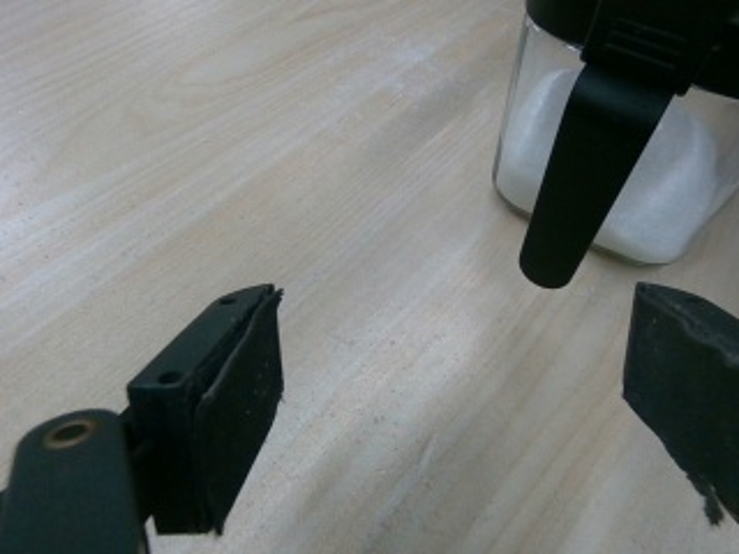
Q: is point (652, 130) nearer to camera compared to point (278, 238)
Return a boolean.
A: true
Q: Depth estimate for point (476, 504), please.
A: 12.3 cm.
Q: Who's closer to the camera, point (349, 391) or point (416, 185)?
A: Point (349, 391).
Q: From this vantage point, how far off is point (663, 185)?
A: Its depth is about 13.2 cm.
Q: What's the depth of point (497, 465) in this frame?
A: Around 12.8 cm.
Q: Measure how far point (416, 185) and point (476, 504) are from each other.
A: Just about 11.0 cm.
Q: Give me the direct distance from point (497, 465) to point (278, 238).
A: Around 9.9 cm.
